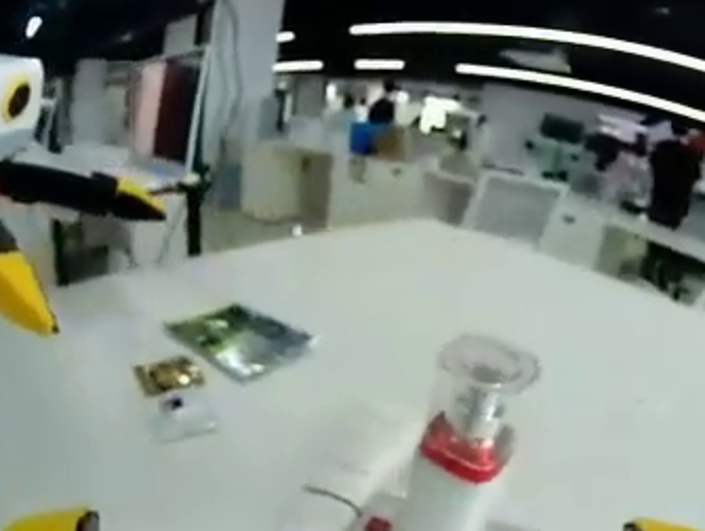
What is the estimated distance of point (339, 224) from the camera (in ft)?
10.745

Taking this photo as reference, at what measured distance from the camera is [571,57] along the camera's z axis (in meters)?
4.062

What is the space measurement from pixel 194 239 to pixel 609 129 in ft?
14.733

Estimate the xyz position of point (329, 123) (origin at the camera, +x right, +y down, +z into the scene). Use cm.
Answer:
(-18.6, -114.9, 346.3)

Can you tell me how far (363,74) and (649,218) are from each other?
11.697 feet

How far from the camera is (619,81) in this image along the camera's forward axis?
3916 millimetres

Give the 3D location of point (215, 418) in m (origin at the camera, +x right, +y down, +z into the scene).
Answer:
(-0.122, 0.133, 0.364)

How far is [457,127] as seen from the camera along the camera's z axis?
483.4 centimetres

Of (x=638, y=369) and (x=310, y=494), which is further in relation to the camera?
(x=638, y=369)

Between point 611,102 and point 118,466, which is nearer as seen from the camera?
point 118,466

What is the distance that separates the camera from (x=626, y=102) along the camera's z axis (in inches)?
155.96

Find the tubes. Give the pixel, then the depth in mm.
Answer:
(346, 498), 259 mm

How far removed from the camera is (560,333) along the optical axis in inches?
24.15

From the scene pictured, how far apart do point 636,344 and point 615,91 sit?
461.5 centimetres

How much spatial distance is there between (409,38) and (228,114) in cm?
229.1

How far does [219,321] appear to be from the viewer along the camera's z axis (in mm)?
536

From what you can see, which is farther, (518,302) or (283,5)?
(283,5)

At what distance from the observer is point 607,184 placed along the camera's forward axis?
3591mm
